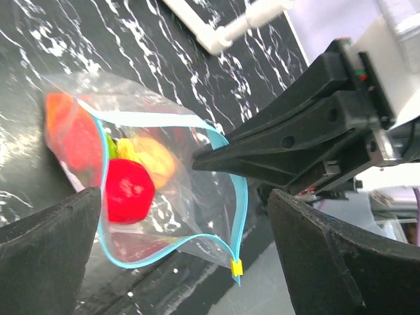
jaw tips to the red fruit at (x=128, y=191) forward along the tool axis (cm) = 7.9
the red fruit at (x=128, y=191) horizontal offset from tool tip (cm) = 5.8 left
